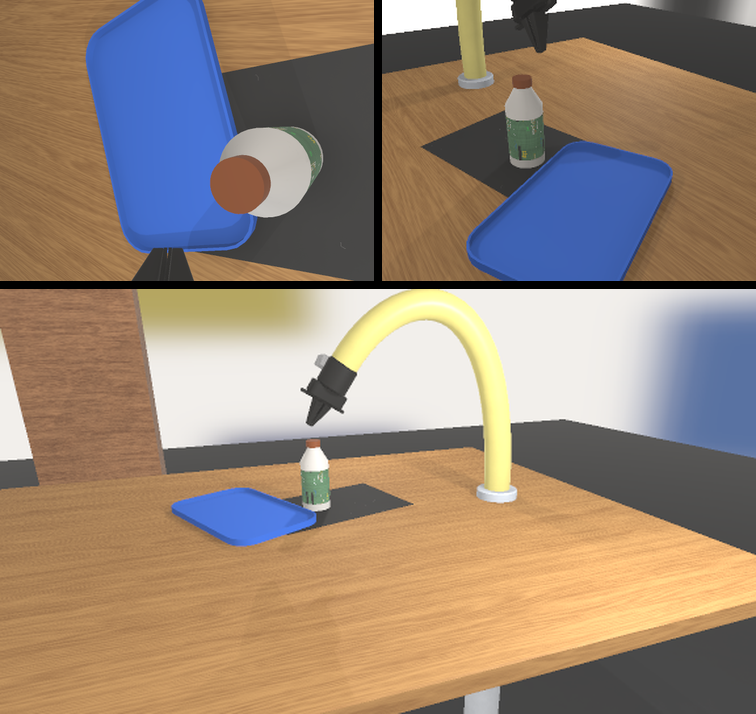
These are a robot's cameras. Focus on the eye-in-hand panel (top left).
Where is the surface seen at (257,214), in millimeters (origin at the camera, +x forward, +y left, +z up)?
(179, -46, -48)

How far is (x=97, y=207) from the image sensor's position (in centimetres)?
41.8

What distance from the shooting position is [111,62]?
382 millimetres

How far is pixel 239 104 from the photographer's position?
29.2cm

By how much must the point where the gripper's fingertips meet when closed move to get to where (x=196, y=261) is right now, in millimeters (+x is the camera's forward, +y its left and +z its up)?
(208, -21, -95)

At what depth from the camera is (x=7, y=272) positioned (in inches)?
22.49

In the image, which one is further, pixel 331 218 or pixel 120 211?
pixel 120 211

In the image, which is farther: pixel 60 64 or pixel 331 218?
pixel 60 64

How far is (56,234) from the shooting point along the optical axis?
1.559ft

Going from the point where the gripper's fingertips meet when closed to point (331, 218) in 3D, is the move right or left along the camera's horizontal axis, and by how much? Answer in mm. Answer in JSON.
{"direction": "right", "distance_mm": 142}

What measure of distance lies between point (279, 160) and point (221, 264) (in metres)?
0.204

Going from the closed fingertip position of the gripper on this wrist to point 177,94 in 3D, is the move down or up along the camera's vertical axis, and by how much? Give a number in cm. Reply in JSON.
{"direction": "up", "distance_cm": 10.7}

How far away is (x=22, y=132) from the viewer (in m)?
0.514

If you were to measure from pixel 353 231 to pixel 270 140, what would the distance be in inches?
5.83

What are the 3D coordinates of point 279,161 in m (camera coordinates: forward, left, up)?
(0.158, -0.053, -0.012)

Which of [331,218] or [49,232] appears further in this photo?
[49,232]

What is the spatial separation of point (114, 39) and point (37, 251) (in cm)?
41.0

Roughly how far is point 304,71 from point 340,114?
51 mm

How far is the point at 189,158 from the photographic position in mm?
325

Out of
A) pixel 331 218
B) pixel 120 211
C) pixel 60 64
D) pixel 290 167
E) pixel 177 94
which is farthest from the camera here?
pixel 60 64

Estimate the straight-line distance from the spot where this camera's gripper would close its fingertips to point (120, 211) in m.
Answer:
0.271

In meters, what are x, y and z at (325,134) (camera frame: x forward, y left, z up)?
(0.252, -0.127, 0.005)

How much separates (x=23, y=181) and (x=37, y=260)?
0.150m

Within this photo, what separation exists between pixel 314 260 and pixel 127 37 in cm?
33.8

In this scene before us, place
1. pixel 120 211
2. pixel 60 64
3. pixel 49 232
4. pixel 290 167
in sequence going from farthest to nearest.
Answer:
pixel 49 232, pixel 60 64, pixel 120 211, pixel 290 167

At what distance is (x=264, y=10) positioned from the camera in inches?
10.82

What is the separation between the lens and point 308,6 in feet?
0.833
